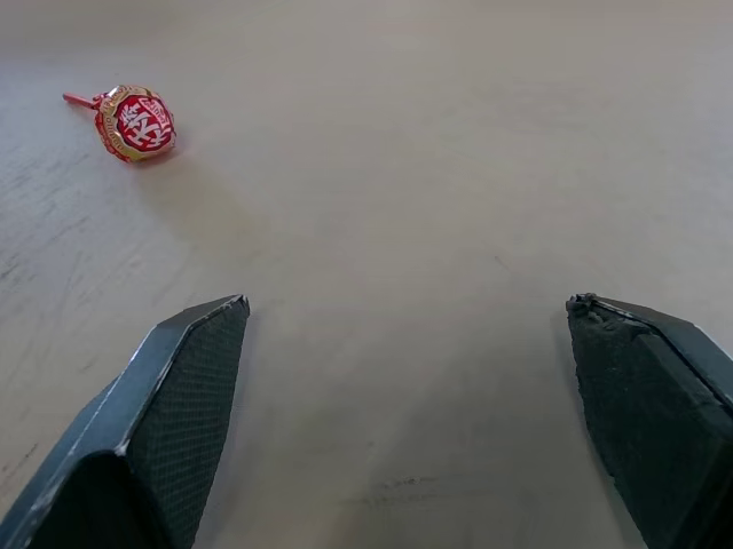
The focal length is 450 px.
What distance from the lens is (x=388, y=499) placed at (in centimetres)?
8.3

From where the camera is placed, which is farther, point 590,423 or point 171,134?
point 171,134

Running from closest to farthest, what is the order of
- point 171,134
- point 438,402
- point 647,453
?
point 647,453 → point 438,402 → point 171,134

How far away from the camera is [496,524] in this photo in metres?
0.080

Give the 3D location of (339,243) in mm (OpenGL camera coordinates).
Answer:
(-6, 9, -128)

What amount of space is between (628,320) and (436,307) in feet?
0.146

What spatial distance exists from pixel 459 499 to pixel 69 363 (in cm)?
9.3

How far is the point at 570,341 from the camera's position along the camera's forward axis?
0.105 meters

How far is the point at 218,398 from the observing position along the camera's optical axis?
0.082 meters

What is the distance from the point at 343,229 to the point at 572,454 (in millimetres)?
81

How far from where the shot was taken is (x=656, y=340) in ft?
0.234

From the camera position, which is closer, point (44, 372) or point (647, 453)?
point (647, 453)

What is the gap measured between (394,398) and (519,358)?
1.19 inches

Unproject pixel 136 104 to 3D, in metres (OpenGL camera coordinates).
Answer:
(-0.079, 0.060, -0.159)

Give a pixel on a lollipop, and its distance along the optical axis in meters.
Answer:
(136, 121), 0.159 meters

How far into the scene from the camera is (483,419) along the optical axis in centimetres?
9.4

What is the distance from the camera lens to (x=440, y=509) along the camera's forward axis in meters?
0.082

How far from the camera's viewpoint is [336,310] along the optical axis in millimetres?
113
